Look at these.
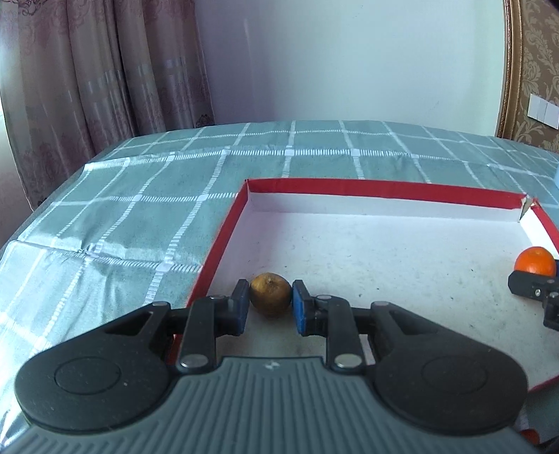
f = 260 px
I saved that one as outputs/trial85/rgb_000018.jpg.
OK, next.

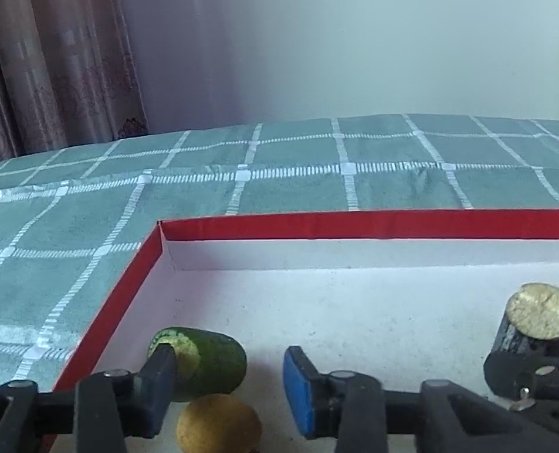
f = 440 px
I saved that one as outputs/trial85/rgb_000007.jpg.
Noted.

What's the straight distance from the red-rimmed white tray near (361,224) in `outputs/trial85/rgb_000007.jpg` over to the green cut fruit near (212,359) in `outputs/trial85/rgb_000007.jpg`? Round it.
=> roughly 5 inches
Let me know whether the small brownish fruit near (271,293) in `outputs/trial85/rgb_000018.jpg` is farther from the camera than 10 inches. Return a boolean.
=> False
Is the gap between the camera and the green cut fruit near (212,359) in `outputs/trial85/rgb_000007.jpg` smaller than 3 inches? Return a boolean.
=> False
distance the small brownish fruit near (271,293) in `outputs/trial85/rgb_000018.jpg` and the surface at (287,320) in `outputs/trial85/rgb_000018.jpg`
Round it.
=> Looks like 1 inch.
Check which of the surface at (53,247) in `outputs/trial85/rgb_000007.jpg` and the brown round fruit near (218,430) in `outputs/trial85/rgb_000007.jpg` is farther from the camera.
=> That's the surface at (53,247) in `outputs/trial85/rgb_000007.jpg`.
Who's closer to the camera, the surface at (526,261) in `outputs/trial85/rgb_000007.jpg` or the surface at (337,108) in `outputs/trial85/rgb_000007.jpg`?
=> That would be the surface at (526,261) in `outputs/trial85/rgb_000007.jpg`.
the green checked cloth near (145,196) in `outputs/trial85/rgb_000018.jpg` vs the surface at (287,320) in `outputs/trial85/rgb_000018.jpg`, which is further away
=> It's the green checked cloth near (145,196) in `outputs/trial85/rgb_000018.jpg`.
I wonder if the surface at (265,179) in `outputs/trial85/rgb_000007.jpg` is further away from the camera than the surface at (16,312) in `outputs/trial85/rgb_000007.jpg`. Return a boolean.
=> True
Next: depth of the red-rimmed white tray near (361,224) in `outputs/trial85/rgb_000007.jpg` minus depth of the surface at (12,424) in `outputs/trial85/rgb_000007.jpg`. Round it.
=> It's 7 inches deeper.
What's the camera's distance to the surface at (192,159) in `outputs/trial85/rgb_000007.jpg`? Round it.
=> The depth is 18 inches.
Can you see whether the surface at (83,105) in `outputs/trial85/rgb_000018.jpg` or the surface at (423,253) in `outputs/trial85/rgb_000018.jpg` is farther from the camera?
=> That's the surface at (83,105) in `outputs/trial85/rgb_000018.jpg`.
